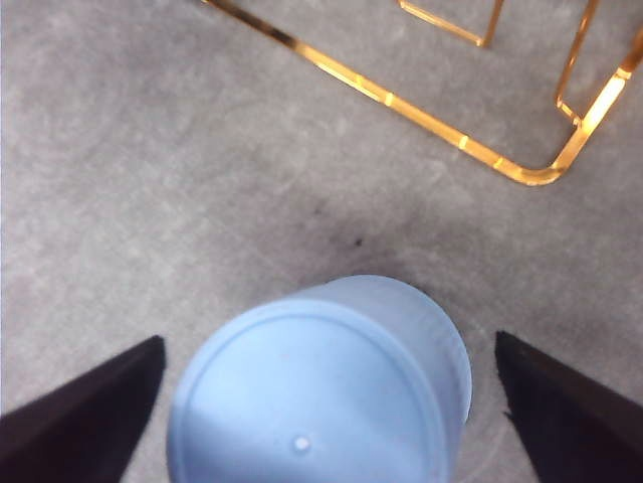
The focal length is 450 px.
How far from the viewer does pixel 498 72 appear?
198mm

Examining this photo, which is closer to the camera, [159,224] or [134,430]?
[134,430]

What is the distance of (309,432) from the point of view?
0.288 feet

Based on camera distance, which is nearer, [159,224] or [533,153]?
[533,153]

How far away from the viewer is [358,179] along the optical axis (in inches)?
8.00

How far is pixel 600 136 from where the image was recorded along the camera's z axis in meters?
0.19

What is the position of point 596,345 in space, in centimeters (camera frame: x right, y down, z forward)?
(10.2, 4.0, 17.5)

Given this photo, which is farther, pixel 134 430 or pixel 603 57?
pixel 603 57

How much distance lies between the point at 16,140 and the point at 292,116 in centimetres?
15.3

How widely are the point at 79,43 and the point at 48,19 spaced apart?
0.03 meters

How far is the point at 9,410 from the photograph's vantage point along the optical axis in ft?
0.72

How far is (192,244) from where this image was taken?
214 mm

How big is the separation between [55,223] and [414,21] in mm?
201

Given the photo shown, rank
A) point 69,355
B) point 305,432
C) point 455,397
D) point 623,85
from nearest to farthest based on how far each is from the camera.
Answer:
1. point 305,432
2. point 455,397
3. point 623,85
4. point 69,355

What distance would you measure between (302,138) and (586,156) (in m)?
0.12

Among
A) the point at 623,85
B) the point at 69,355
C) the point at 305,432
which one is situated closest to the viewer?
the point at 305,432

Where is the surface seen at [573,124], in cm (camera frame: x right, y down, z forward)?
(10.0, -4.8, 18.8)

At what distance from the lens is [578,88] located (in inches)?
7.47

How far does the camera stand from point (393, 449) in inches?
3.33

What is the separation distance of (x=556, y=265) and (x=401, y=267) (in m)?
0.06

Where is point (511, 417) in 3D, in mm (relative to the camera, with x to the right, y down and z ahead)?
(39, 38, 99)

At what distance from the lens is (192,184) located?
21.9 centimetres

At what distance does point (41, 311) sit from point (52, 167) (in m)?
0.07
